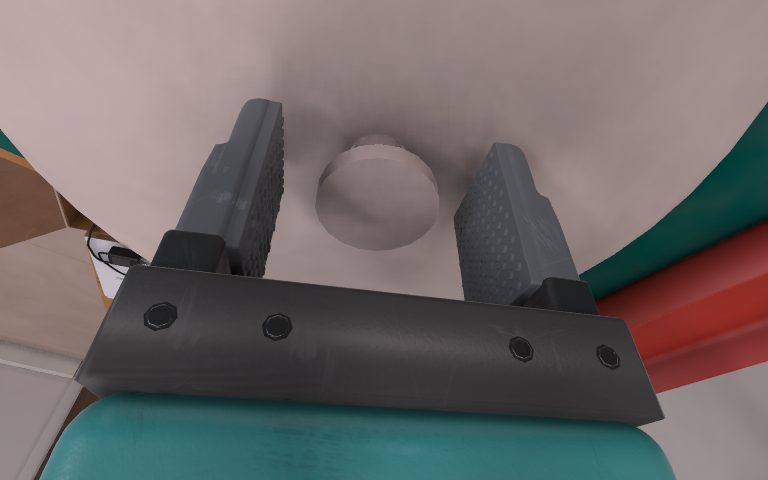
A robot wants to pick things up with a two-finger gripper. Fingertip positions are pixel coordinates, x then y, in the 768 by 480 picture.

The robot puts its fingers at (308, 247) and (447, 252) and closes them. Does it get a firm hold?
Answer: No

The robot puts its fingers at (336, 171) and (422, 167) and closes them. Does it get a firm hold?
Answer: No

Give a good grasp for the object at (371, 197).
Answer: [[293, 168], [465, 169]]

